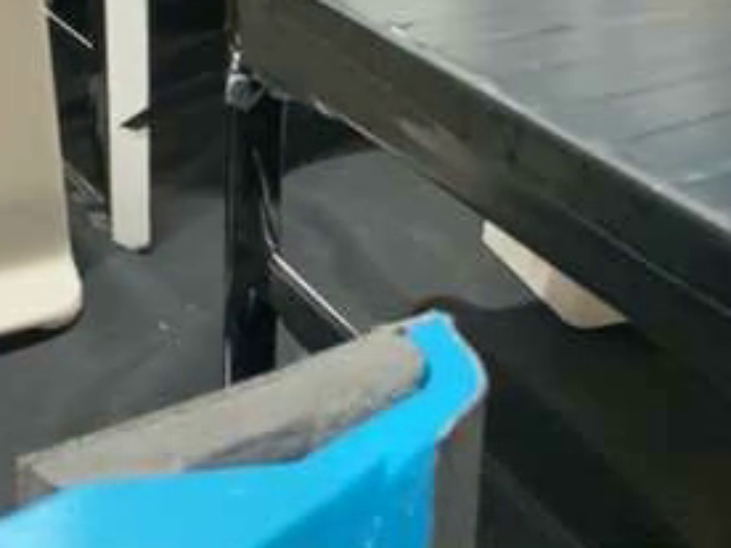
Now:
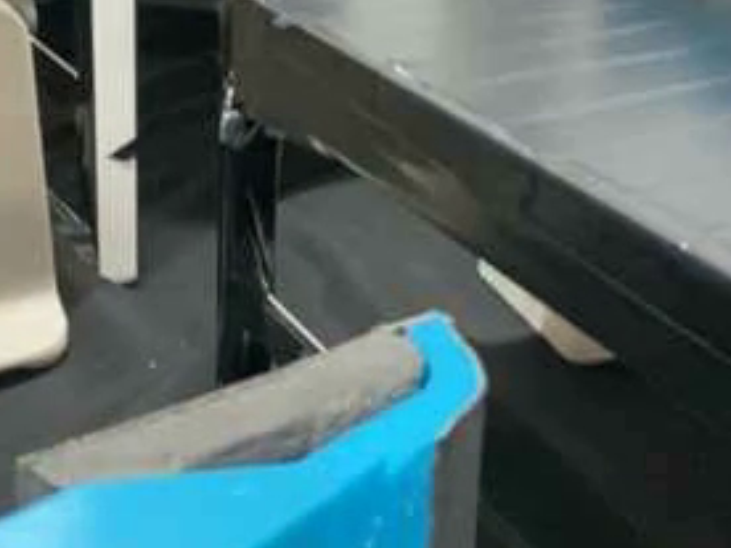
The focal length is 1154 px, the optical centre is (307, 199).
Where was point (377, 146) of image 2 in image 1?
[377, 105]
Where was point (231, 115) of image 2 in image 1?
[237, 77]
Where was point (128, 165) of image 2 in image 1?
[141, 134]
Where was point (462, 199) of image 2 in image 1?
[460, 156]
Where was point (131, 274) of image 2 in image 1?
[144, 240]
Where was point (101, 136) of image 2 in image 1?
[114, 106]
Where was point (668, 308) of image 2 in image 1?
[646, 249]
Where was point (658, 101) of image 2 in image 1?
[646, 59]
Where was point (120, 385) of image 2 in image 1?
[133, 346]
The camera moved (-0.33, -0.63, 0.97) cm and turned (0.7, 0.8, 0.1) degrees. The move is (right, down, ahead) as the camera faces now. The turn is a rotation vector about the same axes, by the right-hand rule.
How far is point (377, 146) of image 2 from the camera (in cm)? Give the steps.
Match in image 1: (377, 105)
Lens distortion: small
With the camera's turn undone = (377, 105) rotated by (-0.7, -0.8, -0.1) degrees = (361, 119)
Parallax in y = 119 − 146 = -27 px
Pixels from centre = 119 − 199 = -80 px
Depth = (focal length × move down − pixels from centre × move ahead) ÷ parallax = (1154 × (-0.63) − (-80) × 0.97) ÷ (-27) = (-727.02 − (-77.6)) ÷ (-27) = -649.42 ÷ (-27) = 24.1 cm
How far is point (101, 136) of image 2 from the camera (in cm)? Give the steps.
Match in image 1: (114, 106)
Lens distortion: small
With the camera's turn undone = (114, 106) rotated by (-0.7, -0.8, -0.1) degrees = (97, 120)
Parallax in y = 120 − 136 = -16 px
Pixels from centre = 120 − 199 = -79 px
Depth = (focal length × move down − pixels from centre × move ahead) ÷ parallax = (1154 × (-0.63) − (-79) × 0.97) ÷ (-16) = (-727.02 − (-76.63)) ÷ (-16) = -650.39 ÷ (-16) = 40.6 cm
